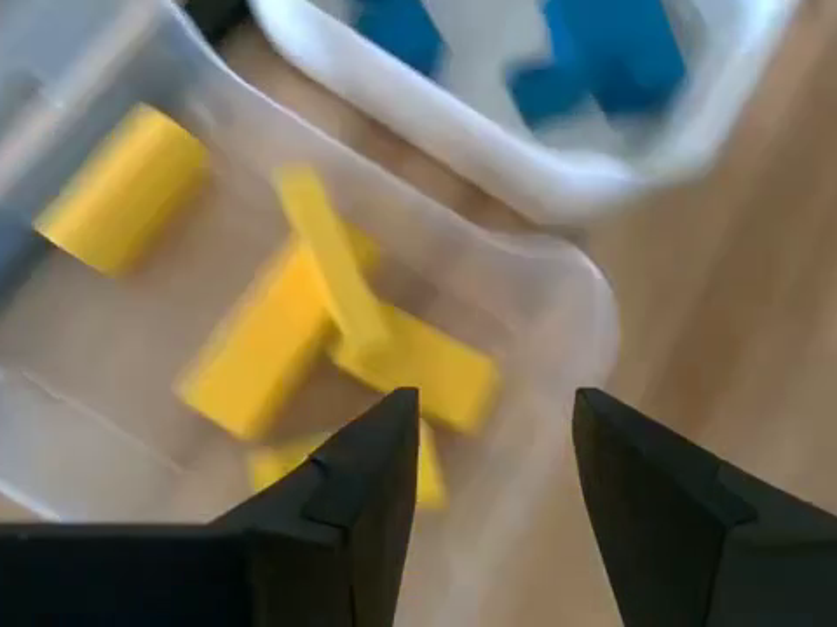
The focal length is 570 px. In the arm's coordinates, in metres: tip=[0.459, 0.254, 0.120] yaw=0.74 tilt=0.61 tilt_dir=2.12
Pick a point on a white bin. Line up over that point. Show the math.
White bin: pixel (564, 183)
Spot straight below the gripper: (441, 440)
Error right in the picture ≈ 0.039 m
Error up in the picture ≈ 0.090 m
Picture right, in the arm's axes = (cos(yaw), sin(yaw)) = (cos(0.74), sin(0.74)) = (0.738, 0.674)
Picture up, in the arm's axes = (-sin(yaw), cos(yaw)) = (-0.674, 0.738)
Move = error right × picture right + error up × picture up = 0.039 × (0.738, 0.674) + 0.090 × (-0.674, 0.738) = (-0.032, 0.093) m
Goal = tip + move = (0.459, 0.254) + (-0.032, 0.093) = (0.427, 0.347) m
Length of the move = √((-0.032)² + 0.093²) = 0.098 m
Lined up before the move (within 0.02 m)? 0.098 ≥ 0.02, so no
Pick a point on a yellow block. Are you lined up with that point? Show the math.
Yellow block: pixel (129, 188)
Spot straight below the gripper: (441, 440)
Error right in the picture ≈ -0.117 m
Error up in the picture ≈ 0.087 m
Picture right, in the arm's axes = (cos(yaw), sin(yaw)) = (cos(0.74), sin(0.74)) = (0.738, 0.674)
Picture up, in the arm's axes = (-sin(yaw), cos(yaw)) = (-0.674, 0.738)
Move = error right × picture right + error up × picture up = -0.117 × (0.738, 0.674) + 0.087 × (-0.674, 0.738) = (-0.145, -0.015) m
Goal = tip + move = (0.459, 0.254) + (-0.145, -0.015) = (0.314, 0.239) m
Length of the move = √((-0.145)² + (-0.015)²) = 0.146 m
Lined up (within 0.02 m)? 0.146 ≥ 0.02, so no
